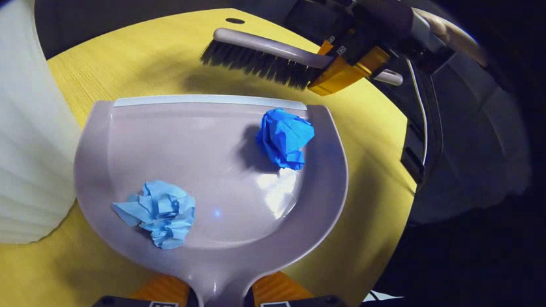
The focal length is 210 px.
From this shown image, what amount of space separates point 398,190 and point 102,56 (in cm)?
52.0

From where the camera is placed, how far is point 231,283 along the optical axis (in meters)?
0.092

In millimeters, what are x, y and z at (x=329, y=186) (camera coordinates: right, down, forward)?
(45, 27, 157)

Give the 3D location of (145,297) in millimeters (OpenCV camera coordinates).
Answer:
(-58, 79, 64)

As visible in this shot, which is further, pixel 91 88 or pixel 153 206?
pixel 91 88

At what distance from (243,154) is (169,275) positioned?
0.115m

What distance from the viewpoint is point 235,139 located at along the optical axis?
0.558 feet

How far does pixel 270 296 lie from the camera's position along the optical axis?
0.079 meters

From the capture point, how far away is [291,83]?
0.698ft

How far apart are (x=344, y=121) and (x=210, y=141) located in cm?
21.3

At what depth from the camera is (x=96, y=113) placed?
12.4 centimetres

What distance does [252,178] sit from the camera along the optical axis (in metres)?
0.163

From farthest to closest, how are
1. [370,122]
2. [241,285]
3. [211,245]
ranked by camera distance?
1. [370,122]
2. [211,245]
3. [241,285]

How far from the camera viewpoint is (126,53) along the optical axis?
0.235 metres

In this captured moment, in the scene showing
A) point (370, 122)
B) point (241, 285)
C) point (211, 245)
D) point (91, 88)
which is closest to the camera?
point (241, 285)

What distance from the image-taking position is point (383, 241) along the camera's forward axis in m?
0.237

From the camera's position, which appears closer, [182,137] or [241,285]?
[241,285]

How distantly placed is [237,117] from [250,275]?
0.138m

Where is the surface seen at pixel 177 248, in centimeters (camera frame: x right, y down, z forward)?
(-6.3, 7.2, 11.6)

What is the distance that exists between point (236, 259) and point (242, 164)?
83mm

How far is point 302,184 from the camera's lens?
173 mm

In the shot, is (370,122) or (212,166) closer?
(212,166)

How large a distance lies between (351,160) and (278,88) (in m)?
0.145
